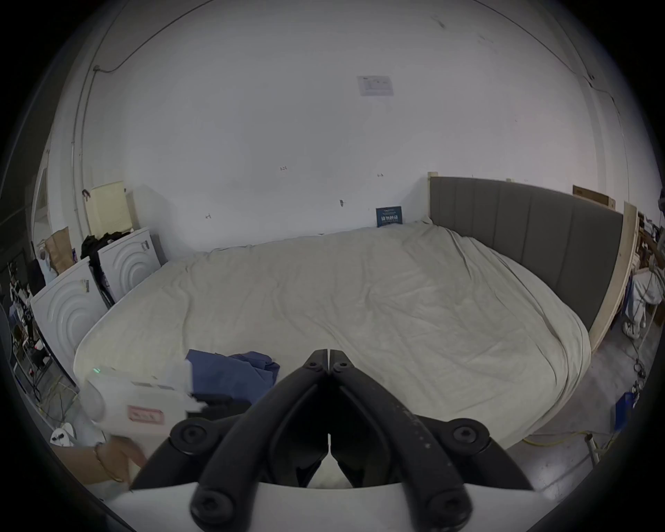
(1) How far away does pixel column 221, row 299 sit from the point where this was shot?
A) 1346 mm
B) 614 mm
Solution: B)
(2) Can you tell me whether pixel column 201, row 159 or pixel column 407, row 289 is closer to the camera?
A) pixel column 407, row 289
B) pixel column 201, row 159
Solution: A)
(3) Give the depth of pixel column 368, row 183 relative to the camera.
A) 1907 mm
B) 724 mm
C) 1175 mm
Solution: C)
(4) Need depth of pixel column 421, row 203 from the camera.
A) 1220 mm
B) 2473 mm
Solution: A)
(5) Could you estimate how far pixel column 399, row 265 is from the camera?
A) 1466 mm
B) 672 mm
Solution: B)
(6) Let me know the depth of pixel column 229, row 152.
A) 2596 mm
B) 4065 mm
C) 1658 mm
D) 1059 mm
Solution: D)
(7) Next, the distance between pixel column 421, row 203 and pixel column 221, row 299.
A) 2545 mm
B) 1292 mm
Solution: B)
